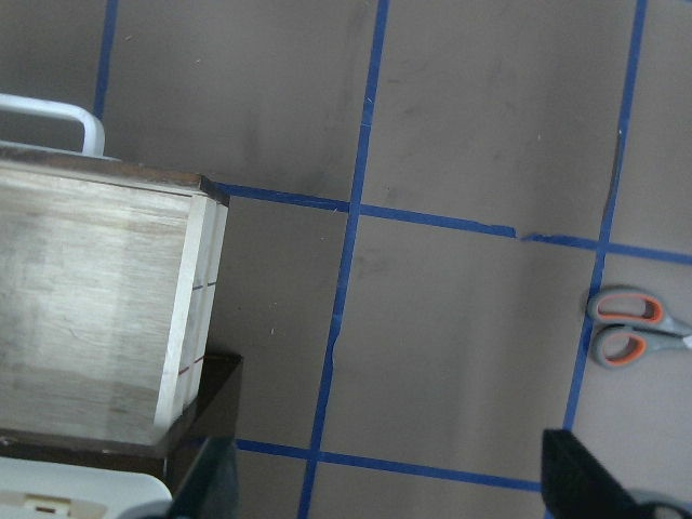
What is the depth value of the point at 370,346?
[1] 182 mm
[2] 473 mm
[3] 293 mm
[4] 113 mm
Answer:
2
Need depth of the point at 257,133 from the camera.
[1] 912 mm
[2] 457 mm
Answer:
2
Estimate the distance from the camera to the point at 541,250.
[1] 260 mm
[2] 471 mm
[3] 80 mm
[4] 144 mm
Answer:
2
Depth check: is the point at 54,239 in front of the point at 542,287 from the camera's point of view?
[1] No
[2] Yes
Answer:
2
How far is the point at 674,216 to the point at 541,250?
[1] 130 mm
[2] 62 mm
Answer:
1
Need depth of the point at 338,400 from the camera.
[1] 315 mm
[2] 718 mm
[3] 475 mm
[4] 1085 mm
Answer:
3
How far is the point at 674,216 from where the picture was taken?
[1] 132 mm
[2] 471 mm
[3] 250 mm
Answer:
2
